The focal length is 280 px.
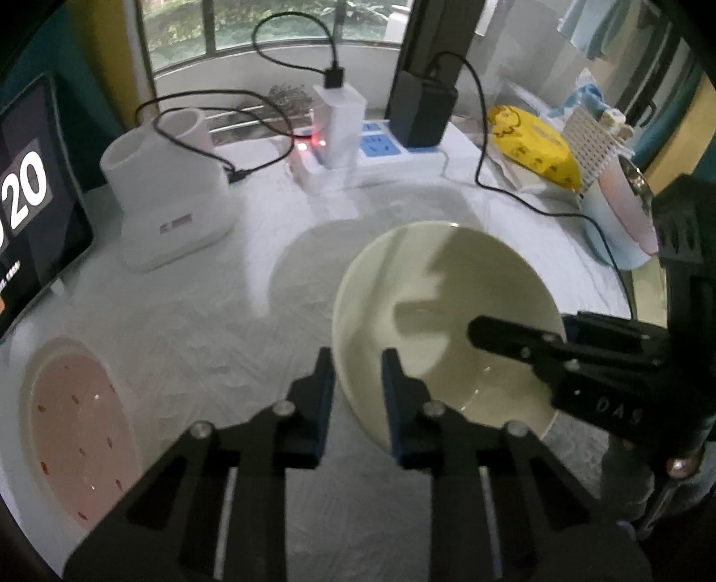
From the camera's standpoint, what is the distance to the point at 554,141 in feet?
0.76

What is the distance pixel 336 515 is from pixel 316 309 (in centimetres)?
12.8

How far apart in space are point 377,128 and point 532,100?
2.08m

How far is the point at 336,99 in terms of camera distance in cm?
15.3

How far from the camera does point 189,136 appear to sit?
5.61 inches

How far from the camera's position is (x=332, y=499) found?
119mm

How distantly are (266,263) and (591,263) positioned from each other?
1.115ft

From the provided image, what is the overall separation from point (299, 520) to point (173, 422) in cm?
9.2

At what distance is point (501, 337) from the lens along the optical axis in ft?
0.42

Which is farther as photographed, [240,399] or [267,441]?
[240,399]

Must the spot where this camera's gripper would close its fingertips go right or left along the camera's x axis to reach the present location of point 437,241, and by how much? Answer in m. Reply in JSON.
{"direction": "right", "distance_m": 0.044}

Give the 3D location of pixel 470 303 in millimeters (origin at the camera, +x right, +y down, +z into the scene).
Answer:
(71, 9, 159)

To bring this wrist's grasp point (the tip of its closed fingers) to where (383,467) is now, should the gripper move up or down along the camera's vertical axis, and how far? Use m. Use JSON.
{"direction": "down", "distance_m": 0.066}

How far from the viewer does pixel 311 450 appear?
0.211 feet

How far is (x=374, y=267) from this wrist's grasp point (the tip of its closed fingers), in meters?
0.05

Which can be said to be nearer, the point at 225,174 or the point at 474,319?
the point at 474,319

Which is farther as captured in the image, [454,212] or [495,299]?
[454,212]

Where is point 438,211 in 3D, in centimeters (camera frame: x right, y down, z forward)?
(7.2, -6.8, 22.5)

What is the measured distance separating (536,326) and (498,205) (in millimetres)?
161

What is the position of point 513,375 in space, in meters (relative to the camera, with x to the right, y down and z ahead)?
(0.093, 0.051, 0.136)

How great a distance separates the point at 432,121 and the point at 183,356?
0.26 m

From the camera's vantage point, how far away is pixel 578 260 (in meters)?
0.23

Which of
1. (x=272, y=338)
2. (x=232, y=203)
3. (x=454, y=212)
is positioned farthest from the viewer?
(x=454, y=212)

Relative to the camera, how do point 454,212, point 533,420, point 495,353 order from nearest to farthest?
point 533,420 → point 495,353 → point 454,212

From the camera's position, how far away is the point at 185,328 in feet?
0.49

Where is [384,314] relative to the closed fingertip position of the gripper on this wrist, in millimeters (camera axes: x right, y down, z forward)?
(16, -20, 25)

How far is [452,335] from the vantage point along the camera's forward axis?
16.5cm
